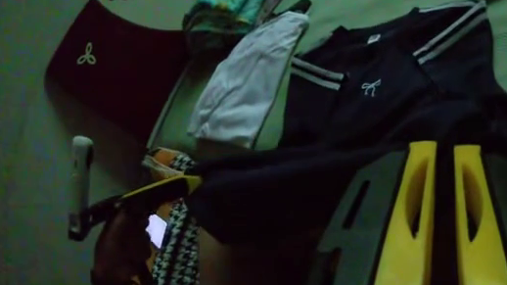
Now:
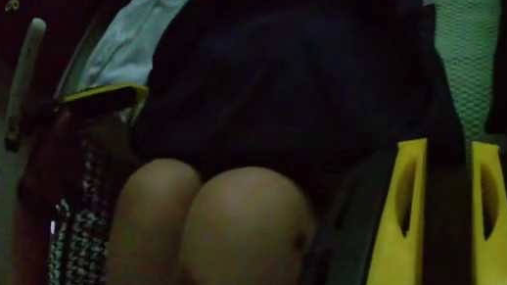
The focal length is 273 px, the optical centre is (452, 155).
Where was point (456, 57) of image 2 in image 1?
out of view
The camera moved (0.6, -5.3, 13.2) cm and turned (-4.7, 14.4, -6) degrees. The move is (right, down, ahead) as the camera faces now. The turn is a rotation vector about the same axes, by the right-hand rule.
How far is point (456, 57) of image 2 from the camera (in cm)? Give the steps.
Same point in image 1: out of view, so can't triangulate
Depth: about 29.9 cm
